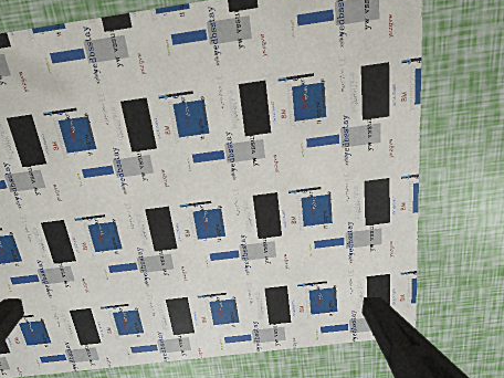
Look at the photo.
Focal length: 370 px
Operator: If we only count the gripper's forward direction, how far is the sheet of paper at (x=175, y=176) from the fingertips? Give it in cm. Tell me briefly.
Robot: 9.4 cm or so.
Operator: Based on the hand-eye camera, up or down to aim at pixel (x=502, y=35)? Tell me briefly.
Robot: It has to go up to point at pixel (x=502, y=35).
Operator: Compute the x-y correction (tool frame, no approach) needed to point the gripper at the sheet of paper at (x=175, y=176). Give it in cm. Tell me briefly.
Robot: Translate 1.6 cm left and 0.9 cm up.
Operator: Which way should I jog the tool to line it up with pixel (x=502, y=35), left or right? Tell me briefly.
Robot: Right, that's it.
